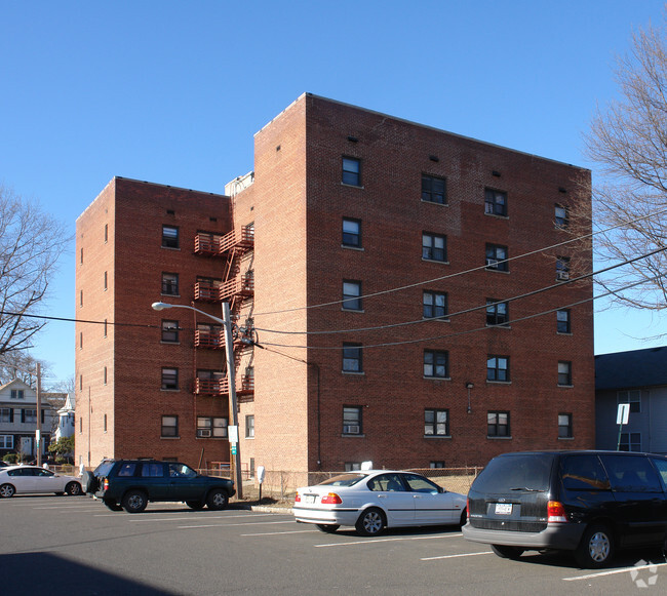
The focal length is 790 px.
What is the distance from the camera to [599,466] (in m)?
12.5

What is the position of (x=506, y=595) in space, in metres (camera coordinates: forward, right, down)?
(10.06, 2.22, 3.81)

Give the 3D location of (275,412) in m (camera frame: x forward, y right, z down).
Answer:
(35.88, -2.65, 5.25)

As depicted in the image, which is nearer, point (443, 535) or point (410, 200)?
point (443, 535)

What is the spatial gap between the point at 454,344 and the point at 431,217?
6224mm

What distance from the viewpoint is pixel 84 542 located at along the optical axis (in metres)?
16.1

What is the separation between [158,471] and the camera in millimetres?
25094

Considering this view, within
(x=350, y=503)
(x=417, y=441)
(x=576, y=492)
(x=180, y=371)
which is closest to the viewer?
(x=576, y=492)

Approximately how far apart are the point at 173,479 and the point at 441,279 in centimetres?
1764

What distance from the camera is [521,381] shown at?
39938mm

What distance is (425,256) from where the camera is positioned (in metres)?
37.9

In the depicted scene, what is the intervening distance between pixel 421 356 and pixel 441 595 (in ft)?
88.1

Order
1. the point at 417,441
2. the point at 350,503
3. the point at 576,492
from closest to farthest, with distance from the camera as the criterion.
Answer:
1. the point at 576,492
2. the point at 350,503
3. the point at 417,441

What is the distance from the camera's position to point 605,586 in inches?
417

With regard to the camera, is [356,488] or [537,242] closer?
[356,488]

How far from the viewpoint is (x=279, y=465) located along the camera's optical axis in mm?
34969

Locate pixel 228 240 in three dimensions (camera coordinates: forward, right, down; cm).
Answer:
(4534, -607, -332)

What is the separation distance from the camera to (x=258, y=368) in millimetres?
38219

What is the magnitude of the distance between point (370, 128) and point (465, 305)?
9684mm

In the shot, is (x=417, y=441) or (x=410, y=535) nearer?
(x=410, y=535)

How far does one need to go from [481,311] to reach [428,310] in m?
3.13

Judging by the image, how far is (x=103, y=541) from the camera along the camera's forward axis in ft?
53.4

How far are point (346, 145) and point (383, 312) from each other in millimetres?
7828
